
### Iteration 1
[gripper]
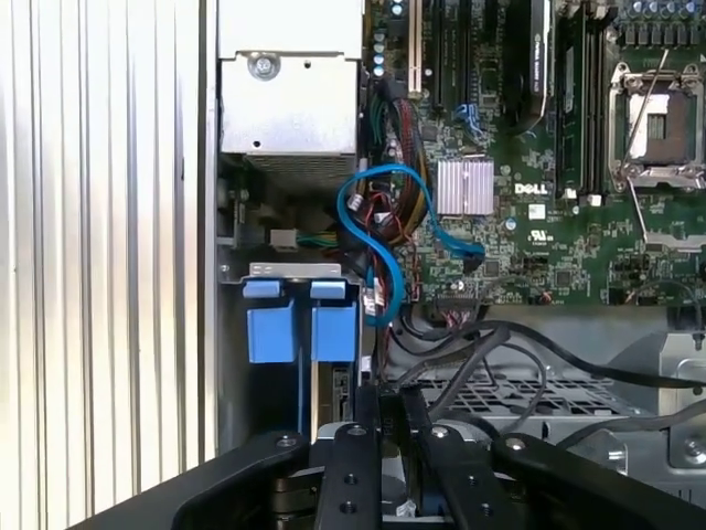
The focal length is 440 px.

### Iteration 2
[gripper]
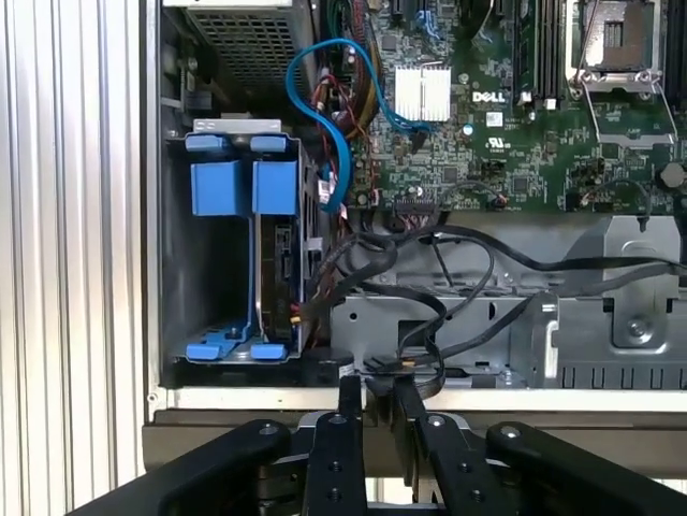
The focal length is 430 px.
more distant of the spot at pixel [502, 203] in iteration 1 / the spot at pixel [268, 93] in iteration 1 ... the spot at pixel [502, 203] in iteration 1
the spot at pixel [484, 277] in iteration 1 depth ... 348 mm
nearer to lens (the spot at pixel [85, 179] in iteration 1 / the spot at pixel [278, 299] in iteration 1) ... the spot at pixel [278, 299] in iteration 1
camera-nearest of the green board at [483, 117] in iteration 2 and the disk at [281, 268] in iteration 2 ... the disk
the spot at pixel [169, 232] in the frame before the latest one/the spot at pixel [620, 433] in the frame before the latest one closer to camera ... the spot at pixel [620, 433] in the frame before the latest one
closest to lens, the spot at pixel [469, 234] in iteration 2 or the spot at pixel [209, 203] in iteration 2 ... the spot at pixel [209, 203] in iteration 2
